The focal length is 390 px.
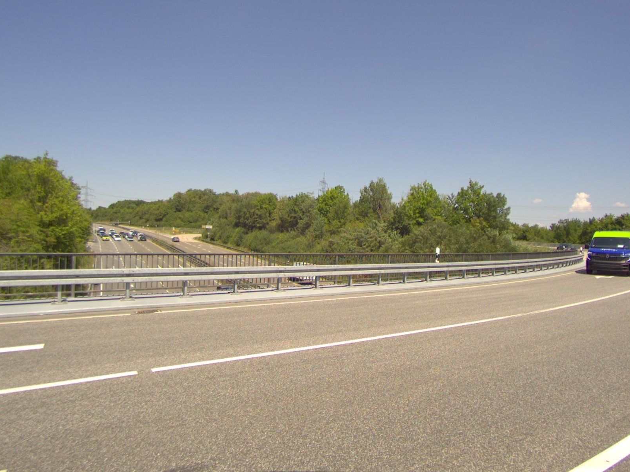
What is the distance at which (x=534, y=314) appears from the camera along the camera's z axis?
8.33 meters

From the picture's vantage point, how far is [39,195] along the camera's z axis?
30808mm

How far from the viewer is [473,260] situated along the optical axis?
17211 mm

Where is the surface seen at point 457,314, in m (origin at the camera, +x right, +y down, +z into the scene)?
(2.91, 1.55, 8.07)

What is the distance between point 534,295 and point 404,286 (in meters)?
3.70

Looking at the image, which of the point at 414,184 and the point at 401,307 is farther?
the point at 414,184

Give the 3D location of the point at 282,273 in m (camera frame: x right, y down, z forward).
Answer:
(-0.99, 1.09, 11.57)

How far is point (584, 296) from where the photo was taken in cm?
1116

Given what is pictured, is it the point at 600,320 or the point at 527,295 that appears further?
the point at 527,295

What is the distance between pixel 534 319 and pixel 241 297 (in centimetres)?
635

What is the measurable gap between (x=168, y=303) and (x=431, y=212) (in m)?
63.9

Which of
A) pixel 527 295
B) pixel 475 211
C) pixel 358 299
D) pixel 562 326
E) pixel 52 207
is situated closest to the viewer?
pixel 562 326

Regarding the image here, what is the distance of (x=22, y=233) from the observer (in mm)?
23753

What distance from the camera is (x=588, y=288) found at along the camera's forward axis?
1368cm

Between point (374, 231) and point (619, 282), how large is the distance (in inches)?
2010

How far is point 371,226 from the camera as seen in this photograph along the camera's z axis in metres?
68.0

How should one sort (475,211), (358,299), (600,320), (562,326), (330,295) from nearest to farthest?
(562,326) → (600,320) → (358,299) → (330,295) → (475,211)

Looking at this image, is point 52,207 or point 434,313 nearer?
point 434,313

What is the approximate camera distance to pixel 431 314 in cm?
799

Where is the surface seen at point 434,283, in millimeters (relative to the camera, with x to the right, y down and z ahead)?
(4200, 1617, 13848)

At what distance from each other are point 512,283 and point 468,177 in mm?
55005

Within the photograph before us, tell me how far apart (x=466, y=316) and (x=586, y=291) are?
23.6 feet

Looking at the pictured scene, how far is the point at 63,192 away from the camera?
3198 cm
